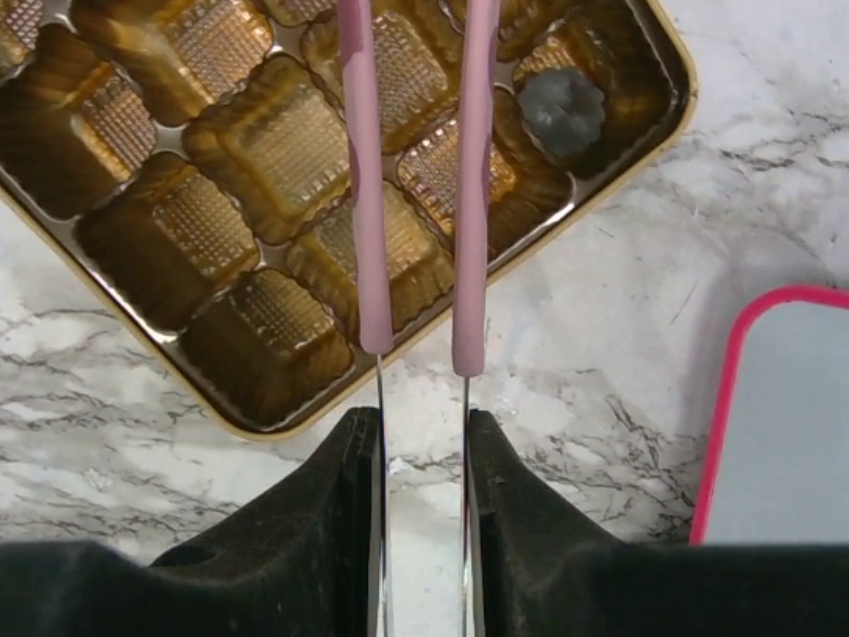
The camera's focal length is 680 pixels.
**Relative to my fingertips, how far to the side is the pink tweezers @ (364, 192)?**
1.2cm left

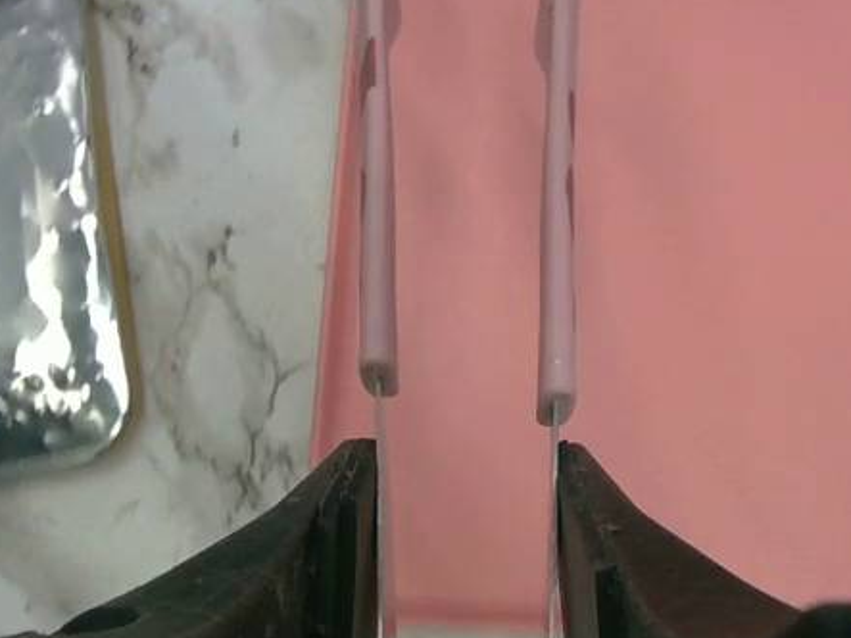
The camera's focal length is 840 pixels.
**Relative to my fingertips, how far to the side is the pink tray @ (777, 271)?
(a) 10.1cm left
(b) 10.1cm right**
(b)

